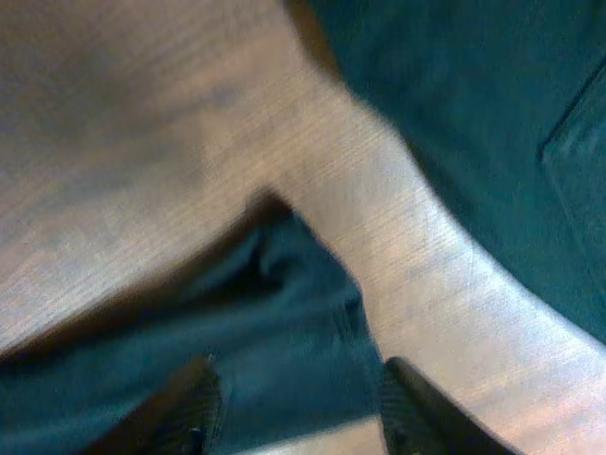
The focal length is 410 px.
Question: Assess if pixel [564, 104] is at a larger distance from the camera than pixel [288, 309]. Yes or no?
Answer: No.

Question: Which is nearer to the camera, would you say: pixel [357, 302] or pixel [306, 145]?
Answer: Pixel [306, 145].

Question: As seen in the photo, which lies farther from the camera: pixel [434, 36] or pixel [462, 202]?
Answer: Pixel [462, 202].

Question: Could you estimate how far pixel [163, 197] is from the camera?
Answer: 0.157 m.

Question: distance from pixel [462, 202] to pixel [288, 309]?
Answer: 0.082 m.

